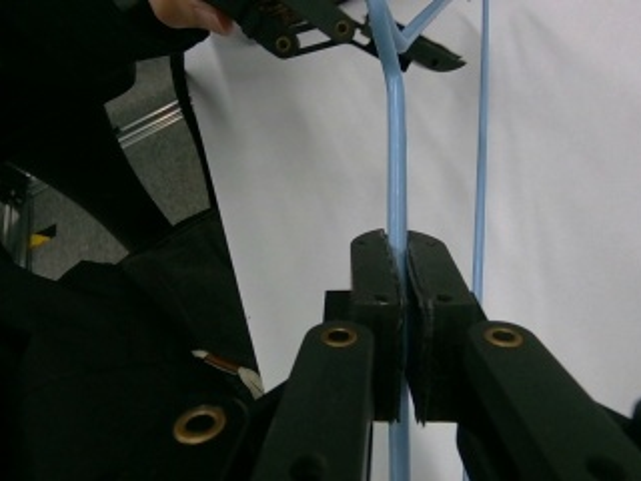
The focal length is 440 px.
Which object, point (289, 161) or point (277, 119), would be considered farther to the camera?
point (277, 119)

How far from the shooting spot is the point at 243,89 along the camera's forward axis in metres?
0.338

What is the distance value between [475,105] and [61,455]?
0.993 feet

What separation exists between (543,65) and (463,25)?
6.8cm

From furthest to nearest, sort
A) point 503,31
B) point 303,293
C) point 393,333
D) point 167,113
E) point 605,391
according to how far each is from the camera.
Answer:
point 167,113
point 503,31
point 303,293
point 605,391
point 393,333

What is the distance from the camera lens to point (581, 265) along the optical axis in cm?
20.0

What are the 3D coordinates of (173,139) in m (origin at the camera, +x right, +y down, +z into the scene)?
(-0.480, -0.333, 1.472)

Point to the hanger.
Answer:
[395,151]

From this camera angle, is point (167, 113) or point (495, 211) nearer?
point (495, 211)

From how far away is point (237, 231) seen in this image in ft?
0.905

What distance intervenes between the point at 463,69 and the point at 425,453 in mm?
231

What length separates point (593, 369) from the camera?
0.585ft

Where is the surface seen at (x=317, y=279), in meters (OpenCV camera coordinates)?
(-0.001, 0.022, 0.243)

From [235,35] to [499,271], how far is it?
29.9cm

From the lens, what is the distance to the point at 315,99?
30.9cm

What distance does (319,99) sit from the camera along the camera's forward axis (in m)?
0.307

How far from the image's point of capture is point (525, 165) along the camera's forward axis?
0.233m

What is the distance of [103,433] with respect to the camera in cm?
24.2
